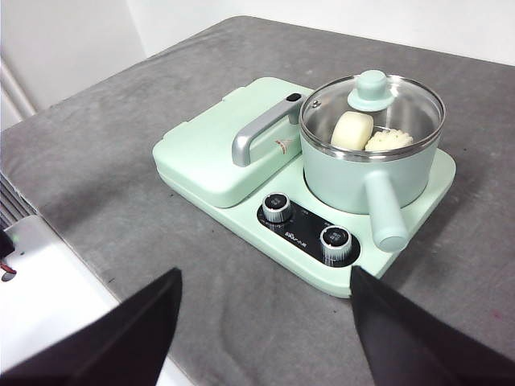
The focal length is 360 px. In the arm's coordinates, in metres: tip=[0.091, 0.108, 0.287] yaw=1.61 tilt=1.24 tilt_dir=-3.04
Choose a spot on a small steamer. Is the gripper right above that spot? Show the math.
Small steamer: pixel (365, 166)
Going straight down, the gripper lands: below the image
Error right in the image ≈ 0.082 m
Error up in the image ≈ 0.222 m
Image right, in the arm's axes = (cos(yaw), sin(yaw)) = (cos(1.61), sin(1.61)) = (-0.039, 0.999)
Image up, in the arm's axes = (-sin(yaw), cos(yaw)) = (-0.999, -0.039)
Move = error right × image right + error up × image up = 0.082 × (-0.039, 0.999) + 0.222 × (-0.999, -0.039) = (-0.225, 0.073) m
Target = tip + move = (0.091, 0.108) + (-0.225, 0.073) = (-0.134, 0.181) m
Distance to move = √((-0.225)² + 0.073²) = 0.237 m
Lined up (within 0.02 m)? 0.237 ≥ 0.02, so no
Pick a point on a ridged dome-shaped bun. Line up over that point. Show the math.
Ridged dome-shaped bun: pixel (389, 140)
Going straight down, the gripper lands: below the image
Error right in the image ≈ 0.119 m
Error up in the image ≈ 0.274 m
Image right, in the arm's axes = (cos(yaw), sin(yaw)) = (cos(1.61), sin(1.61)) = (-0.039, 0.999)
Image up, in the arm's axes = (-sin(yaw), cos(yaw)) = (-0.999, -0.039)
Move = error right × image right + error up × image up = 0.119 × (-0.039, 0.999) + 0.274 × (-0.999, -0.039) = (-0.278, 0.108) m
Target = tip + move = (0.091, 0.108) + (-0.278, 0.108) = (-0.187, 0.216) m
Distance to move = √((-0.278)² + 0.108²) = 0.298 m
Already lined up (within 0.02 m)? 0.298 ≥ 0.02, so no
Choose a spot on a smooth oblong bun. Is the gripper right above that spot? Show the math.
Smooth oblong bun: pixel (352, 129)
Going straight down, the gripper lands: below the image
Error right in the image ≈ 0.082 m
Error up in the image ≈ 0.299 m
Image right, in the arm's axes = (cos(yaw), sin(yaw)) = (cos(1.61), sin(1.61)) = (-0.039, 0.999)
Image up, in the arm's axes = (-sin(yaw), cos(yaw)) = (-0.999, -0.039)
Move = error right × image right + error up × image up = 0.082 × (-0.039, 0.999) + 0.299 × (-0.999, -0.039) = (-0.302, 0.070) m
Target = tip + move = (0.091, 0.108) + (-0.302, 0.070) = (-0.211, 0.178) m
Distance to move = √((-0.302)² + 0.070²) = 0.310 m
Lined up (within 0.02 m)? 0.310 ≥ 0.02, so no
